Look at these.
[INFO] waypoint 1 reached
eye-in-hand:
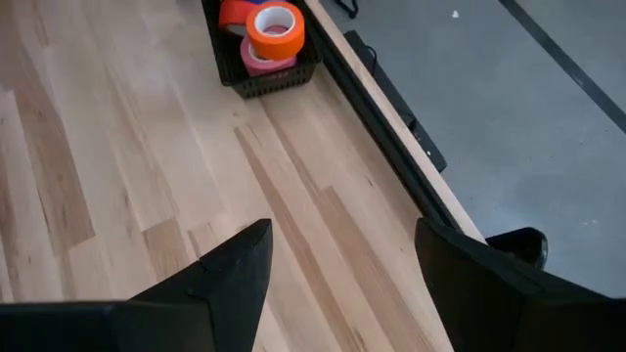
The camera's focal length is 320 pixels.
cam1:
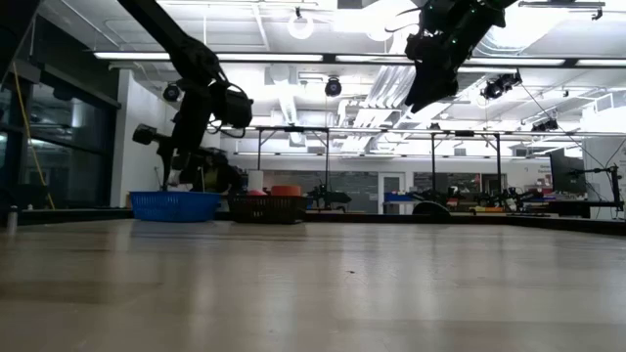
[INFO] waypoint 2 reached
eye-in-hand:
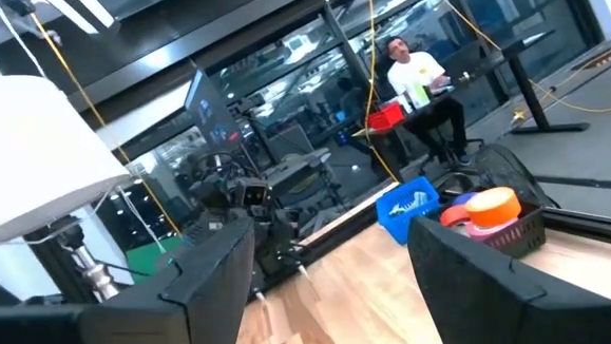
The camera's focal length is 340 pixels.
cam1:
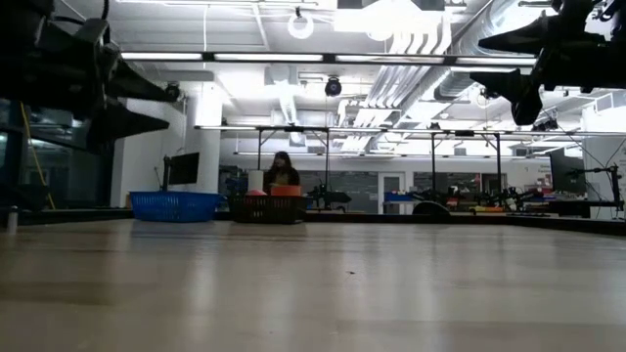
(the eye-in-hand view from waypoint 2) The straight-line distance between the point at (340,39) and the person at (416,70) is 1389 mm.
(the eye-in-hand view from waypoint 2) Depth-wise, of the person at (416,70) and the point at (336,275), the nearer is the point at (336,275).
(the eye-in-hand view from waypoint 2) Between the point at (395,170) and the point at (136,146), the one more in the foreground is the point at (395,170).
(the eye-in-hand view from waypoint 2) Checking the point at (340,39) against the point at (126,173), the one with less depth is the point at (126,173).
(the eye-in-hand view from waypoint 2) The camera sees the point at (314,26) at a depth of 3828 mm.
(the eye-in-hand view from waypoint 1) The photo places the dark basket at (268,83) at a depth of 363 mm.
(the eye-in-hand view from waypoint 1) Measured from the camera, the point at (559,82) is 1402 mm away.
